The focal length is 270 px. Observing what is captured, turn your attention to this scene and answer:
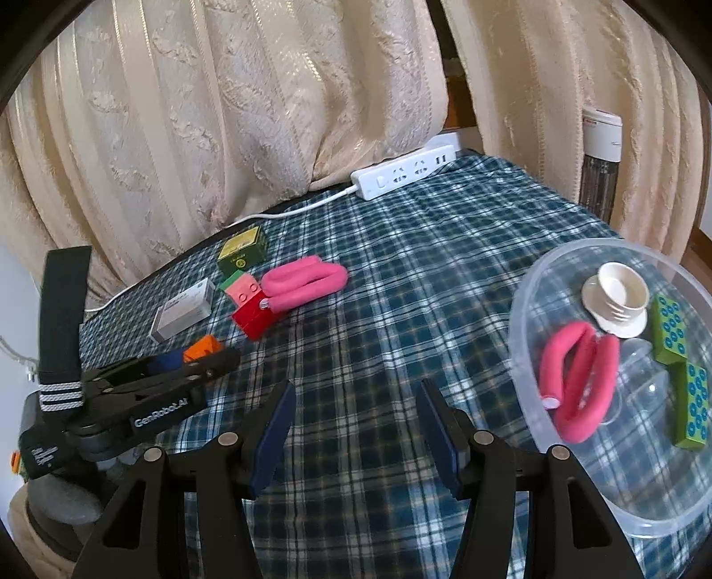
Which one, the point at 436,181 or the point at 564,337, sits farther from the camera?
the point at 436,181

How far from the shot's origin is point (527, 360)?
0.401ft

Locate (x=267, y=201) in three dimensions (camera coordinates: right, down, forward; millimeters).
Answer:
(-172, -214, 473)

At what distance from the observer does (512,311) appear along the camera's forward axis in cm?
14.8

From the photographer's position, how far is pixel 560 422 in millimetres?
109

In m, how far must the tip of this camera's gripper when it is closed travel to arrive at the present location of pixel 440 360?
0.072

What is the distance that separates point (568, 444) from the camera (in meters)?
0.105

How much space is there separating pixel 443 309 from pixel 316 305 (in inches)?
4.53

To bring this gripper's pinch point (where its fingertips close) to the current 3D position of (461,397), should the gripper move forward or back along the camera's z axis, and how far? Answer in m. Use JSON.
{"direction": "forward", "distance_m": 0.025}

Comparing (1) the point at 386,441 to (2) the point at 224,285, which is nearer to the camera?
(1) the point at 386,441

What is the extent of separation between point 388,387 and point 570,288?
170 millimetres

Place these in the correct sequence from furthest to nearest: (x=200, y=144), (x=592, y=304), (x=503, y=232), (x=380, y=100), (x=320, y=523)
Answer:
(x=200, y=144), (x=380, y=100), (x=503, y=232), (x=592, y=304), (x=320, y=523)

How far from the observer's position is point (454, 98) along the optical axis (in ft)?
1.266

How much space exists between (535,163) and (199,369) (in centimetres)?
60.0

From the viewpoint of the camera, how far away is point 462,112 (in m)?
0.406

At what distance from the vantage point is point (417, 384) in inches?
6.72

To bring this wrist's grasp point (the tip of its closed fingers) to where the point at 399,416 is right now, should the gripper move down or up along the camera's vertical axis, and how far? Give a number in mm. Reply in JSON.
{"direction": "down", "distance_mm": 26}

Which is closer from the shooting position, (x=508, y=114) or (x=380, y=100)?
(x=380, y=100)

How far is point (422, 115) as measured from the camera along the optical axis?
0.310 meters

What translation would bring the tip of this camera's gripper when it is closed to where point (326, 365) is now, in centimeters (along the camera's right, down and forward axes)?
(-2.5, 0.3, 7.3)

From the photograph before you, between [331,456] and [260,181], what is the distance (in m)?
0.449

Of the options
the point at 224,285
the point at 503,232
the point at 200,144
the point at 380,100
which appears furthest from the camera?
the point at 200,144

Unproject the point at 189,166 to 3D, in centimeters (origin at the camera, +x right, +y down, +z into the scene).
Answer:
(-31.5, -27.4, 38.8)

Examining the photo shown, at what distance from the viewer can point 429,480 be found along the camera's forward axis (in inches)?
4.95

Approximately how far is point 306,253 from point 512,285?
235mm

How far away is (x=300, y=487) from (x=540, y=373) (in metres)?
0.160

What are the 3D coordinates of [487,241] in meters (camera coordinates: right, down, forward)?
(0.127, -0.071, 0.242)
